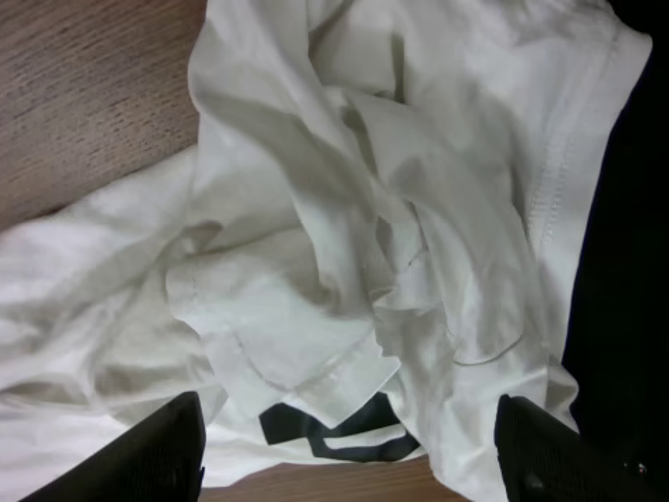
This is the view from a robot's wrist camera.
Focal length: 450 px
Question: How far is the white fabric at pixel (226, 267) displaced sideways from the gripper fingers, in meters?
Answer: Left: 0.050 m.

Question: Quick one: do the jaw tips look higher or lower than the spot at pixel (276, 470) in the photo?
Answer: Higher.

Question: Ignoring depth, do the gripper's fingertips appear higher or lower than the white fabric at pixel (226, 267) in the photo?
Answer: Lower.

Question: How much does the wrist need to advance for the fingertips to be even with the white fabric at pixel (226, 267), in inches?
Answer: ~3.1 in.

